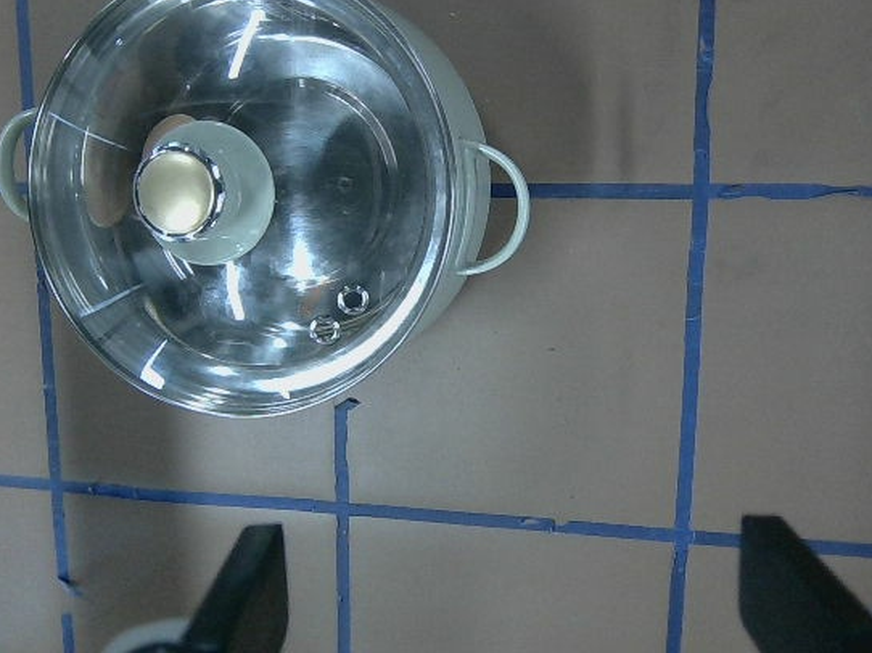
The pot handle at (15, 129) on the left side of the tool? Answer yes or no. yes
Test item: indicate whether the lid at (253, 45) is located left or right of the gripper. Left, as far as I can tell.
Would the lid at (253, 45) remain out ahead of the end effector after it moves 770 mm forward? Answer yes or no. no
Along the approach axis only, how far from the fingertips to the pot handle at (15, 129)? Approx. 28.5 cm.
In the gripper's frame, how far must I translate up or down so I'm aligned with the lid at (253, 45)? The gripper should go 16.1 cm up.
